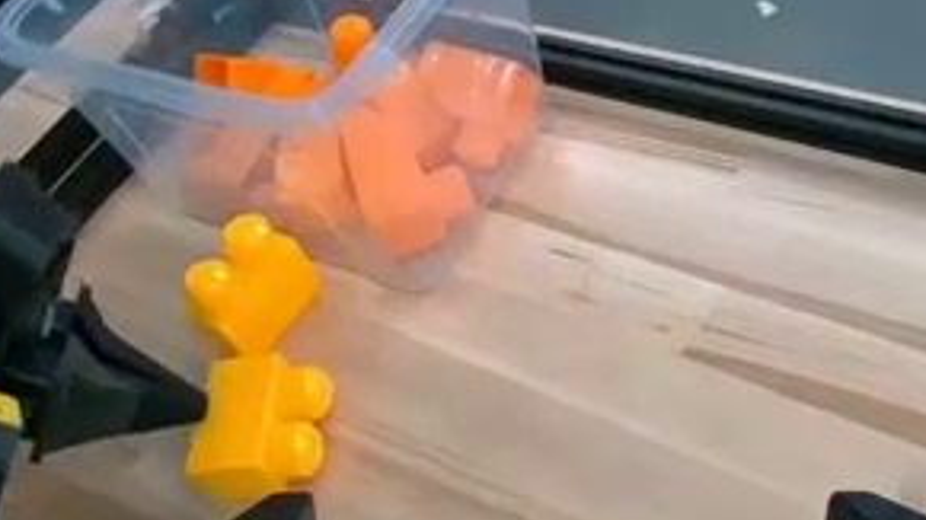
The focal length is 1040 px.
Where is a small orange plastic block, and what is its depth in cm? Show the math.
Location: (257, 445)
Endpoints: (207, 416), (325, 447)
Span in pixels = √((325 - 207)² + (447 - 416)²) = 122 px
Physical span ≈ 5.9 cm
Depth = focal length · physical span / span in pixels = 1040 · 5.9 / 122 = 50.3 cm
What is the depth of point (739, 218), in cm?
52.2
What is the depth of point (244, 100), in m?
0.456
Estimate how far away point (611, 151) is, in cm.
57.5
